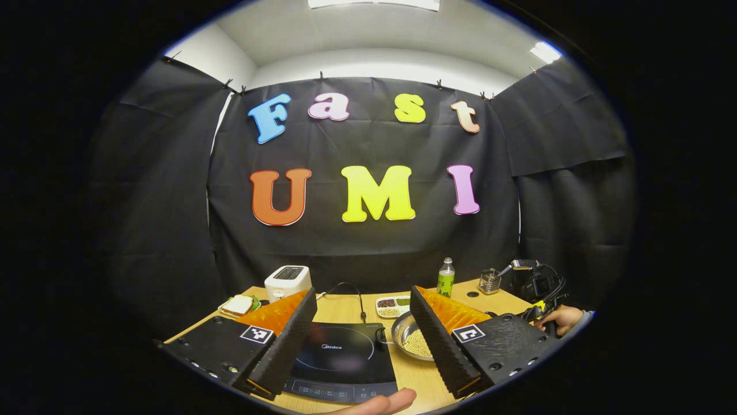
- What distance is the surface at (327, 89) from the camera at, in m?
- 0.935 metres
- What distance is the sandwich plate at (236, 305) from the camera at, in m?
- 0.451 metres
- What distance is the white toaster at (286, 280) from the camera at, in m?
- 0.516 metres
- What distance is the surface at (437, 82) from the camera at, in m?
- 1.040 metres
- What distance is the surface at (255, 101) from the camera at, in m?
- 0.863 metres
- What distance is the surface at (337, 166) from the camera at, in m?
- 0.896 metres
